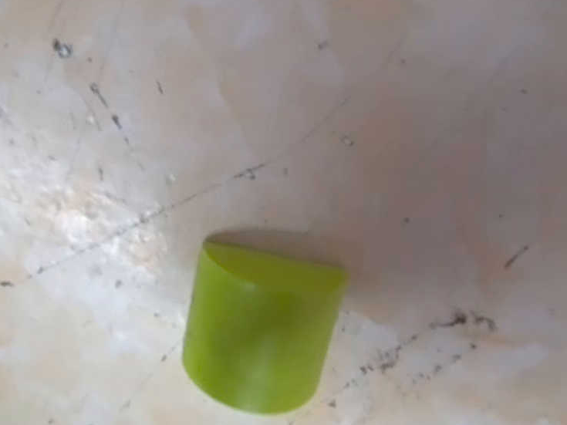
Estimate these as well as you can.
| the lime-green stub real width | 3 cm |
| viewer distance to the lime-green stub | 11 cm |
